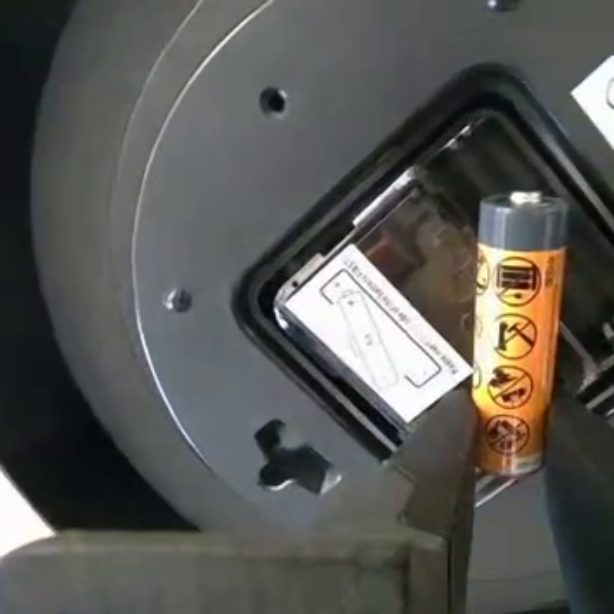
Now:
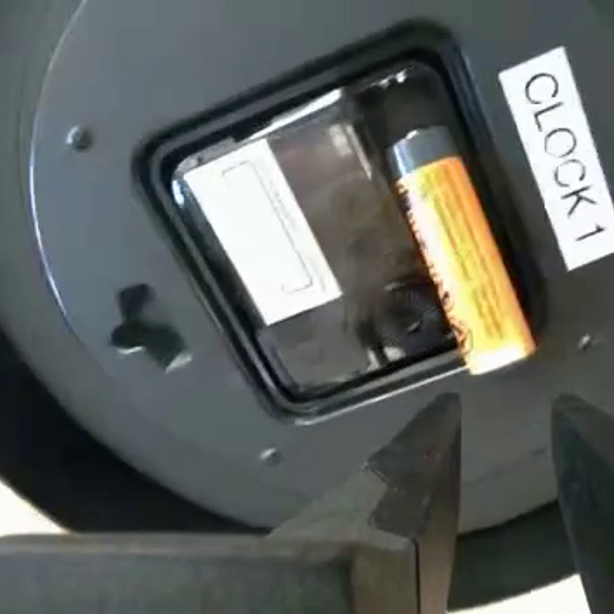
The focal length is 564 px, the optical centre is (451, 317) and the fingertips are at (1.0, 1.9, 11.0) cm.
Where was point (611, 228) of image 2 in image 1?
out of view
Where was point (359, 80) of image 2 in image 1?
[425, 151]
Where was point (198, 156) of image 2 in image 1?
[293, 281]
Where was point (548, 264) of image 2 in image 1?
out of view
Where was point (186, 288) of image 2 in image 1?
[316, 409]
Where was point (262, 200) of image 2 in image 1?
[366, 301]
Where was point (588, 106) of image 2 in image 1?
out of view
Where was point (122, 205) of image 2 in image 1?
[235, 350]
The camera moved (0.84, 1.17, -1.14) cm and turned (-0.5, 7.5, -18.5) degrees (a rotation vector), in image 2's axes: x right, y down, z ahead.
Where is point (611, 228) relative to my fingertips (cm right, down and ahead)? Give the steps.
Same point in image 1: out of view, so can't triangulate
Depth by eye ≈ 10.6 cm
Right of the camera = (x − centre x) × depth / focal length = (611 − 451) × 10.6 / 564 = 3.0 cm
Down from the camera = (y − centre y) × depth / focal length = (228 − 317) × 10.6 / 564 = -1.7 cm
Offset = (right, down, depth) − fingertips = (3.0, -1.7, 10.6) − (1.0, 1.9, 11.0) = (2.0, -3.6, -0.4) cm
Is that point where the fingertips would close? no
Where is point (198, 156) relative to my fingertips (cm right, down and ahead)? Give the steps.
Same point in image 1: (293, 281)
Lens distortion: small
With the camera's turn undone = (293, 281) rotated by (0.5, -7.5, 18.5) degrees = (233, 212)
Disparity in y = 212 − 156 = 56 px
Pixels from centre = 212 − 317 = -105 px
Depth = (focal length × move down − pixels from centre × move ahead) / disparity = (564 × 1.17 − (-105) × (-1.14)) / 56 = (659.88 − 119.7) / 56 = 540.18 / 56 = 9.6 cm
Right of the camera = (x − centre x) × depth / focal length = (198 − 451) × 9.6 / 564 = -4.3 cm
Down from the camera = (y − centre y) × depth / focal length = (156 − 317) × 9.6 / 564 = -2.7 cm
Offset = (right, down, depth) − fingertips = (-4.3, -2.7, 9.6) − (1.0, 1.9, 11.0) = (-5.3, -4.6, -1.4) cm
Is that point where the fingertips would close? no
